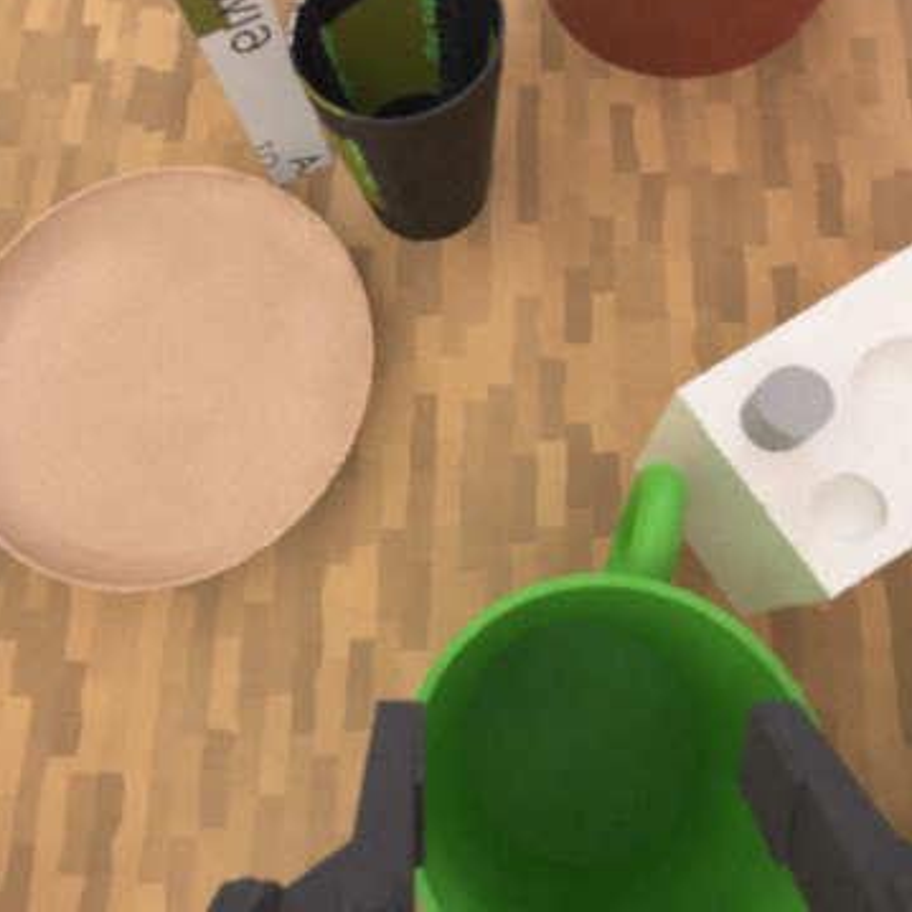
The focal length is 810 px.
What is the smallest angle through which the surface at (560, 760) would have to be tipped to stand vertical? 90°.
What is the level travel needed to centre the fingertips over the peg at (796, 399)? 8 centimeters.
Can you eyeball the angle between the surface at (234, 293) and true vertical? 90°.
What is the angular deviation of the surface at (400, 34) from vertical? 6°.
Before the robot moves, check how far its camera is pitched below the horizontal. 76°.
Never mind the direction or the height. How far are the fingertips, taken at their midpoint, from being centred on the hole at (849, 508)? 8 centimeters.
